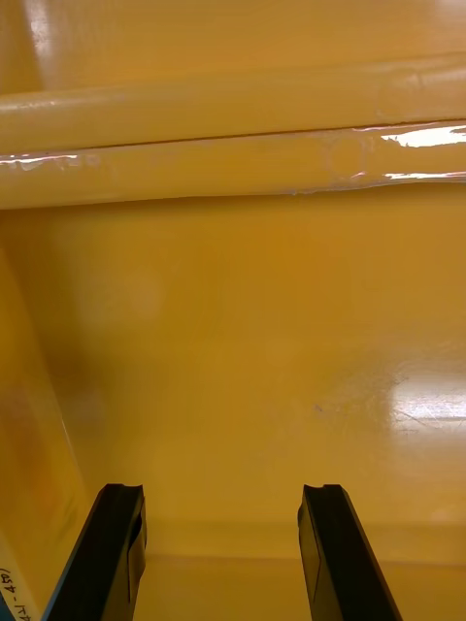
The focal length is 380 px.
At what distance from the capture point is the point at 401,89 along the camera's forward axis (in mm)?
98

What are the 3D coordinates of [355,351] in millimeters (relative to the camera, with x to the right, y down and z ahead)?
(69, 22, 202)

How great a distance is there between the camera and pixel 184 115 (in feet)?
0.34

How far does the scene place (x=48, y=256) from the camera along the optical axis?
0.636 feet

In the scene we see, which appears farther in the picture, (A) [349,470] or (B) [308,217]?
(A) [349,470]

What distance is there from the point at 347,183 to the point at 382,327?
10.7 cm

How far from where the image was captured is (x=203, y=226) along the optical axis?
18.1cm

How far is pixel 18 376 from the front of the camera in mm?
203

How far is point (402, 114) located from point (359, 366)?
0.447 feet

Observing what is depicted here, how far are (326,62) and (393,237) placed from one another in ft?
0.26

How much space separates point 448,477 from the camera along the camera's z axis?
0.23m

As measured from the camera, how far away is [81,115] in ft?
0.35

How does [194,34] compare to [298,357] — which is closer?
[194,34]

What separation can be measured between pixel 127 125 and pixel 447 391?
0.20 meters

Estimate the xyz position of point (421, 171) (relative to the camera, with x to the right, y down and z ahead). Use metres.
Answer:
(0.055, -0.039, 0.107)

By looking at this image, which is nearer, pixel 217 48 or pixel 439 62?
pixel 439 62

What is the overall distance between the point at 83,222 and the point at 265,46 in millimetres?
110

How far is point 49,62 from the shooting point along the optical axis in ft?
0.52

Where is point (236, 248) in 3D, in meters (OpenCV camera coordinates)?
(0.006, -0.029, 0.184)

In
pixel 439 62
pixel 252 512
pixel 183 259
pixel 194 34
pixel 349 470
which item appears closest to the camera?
pixel 439 62

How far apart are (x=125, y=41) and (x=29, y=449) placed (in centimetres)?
20.6

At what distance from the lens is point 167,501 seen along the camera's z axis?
0.26 metres

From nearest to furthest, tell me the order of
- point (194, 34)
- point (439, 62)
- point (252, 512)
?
point (439, 62), point (194, 34), point (252, 512)
